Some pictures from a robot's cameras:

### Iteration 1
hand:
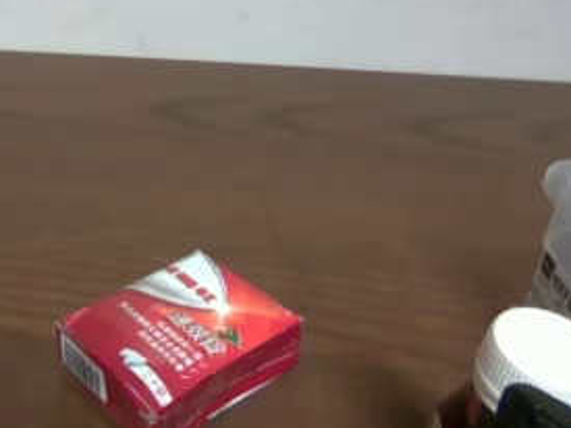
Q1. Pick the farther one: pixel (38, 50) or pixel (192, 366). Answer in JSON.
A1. {"estimate": "pixel (38, 50)"}


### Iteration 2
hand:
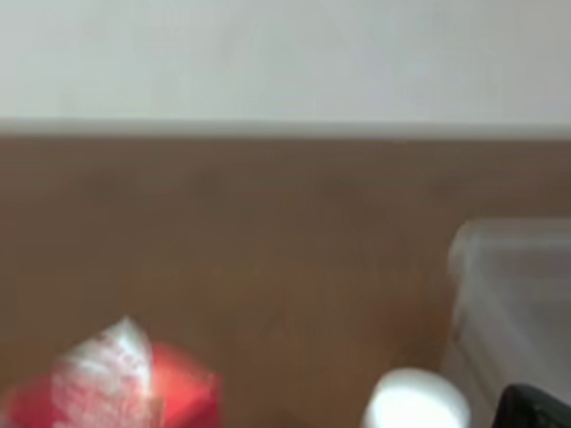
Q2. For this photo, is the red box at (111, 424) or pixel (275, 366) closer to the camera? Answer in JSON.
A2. {"estimate": "red box at (111, 424)"}

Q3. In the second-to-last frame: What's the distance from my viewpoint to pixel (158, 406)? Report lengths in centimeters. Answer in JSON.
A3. {"estimate_cm": 25.6}


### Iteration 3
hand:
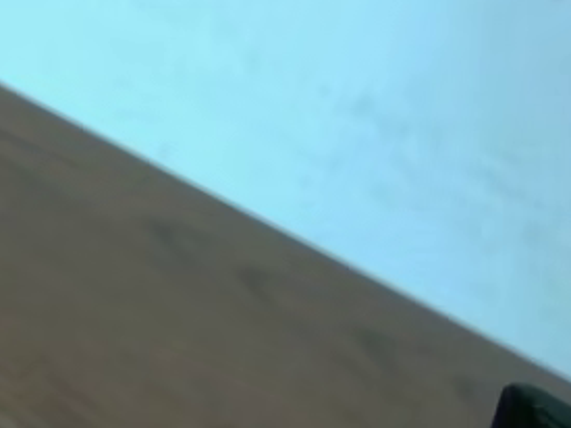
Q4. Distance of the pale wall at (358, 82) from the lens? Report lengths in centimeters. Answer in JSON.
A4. {"estimate_cm": 58.8}

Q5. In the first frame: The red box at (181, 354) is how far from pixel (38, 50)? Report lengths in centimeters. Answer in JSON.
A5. {"estimate_cm": 43.8}

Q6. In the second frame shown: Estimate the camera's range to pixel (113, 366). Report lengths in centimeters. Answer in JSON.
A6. {"estimate_cm": 33.2}

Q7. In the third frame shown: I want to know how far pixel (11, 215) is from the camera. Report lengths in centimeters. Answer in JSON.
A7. {"estimate_cm": 47.3}

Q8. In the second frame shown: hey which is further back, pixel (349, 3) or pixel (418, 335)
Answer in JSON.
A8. {"estimate": "pixel (349, 3)"}

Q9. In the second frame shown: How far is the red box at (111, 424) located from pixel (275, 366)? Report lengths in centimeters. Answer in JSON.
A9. {"estimate_cm": 12.3}

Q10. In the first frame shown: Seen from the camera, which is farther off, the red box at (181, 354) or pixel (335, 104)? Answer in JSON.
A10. {"estimate": "pixel (335, 104)"}

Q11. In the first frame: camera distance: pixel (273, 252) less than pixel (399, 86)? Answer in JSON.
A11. {"estimate": true}

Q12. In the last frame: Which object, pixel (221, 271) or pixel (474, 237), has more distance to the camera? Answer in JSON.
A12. {"estimate": "pixel (474, 237)"}

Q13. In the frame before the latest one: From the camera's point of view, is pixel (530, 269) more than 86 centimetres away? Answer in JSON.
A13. {"estimate": false}

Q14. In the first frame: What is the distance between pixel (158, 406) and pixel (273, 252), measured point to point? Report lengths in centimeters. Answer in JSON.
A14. {"estimate_cm": 15.9}

